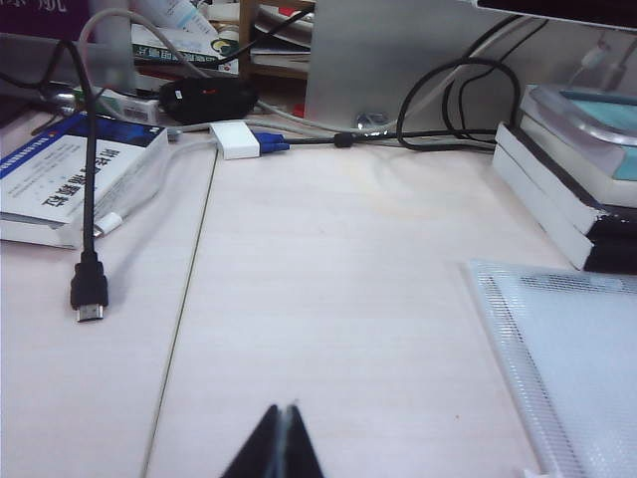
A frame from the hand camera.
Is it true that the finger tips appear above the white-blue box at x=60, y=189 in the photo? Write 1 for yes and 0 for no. 0
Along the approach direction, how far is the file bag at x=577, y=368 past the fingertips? about 152 mm
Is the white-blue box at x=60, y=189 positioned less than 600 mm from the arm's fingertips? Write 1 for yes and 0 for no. 1
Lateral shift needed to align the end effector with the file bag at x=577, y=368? 169 mm right
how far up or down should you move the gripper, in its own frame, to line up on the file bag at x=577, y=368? 135 mm down
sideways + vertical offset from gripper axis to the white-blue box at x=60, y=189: 190 mm left, 51 mm down
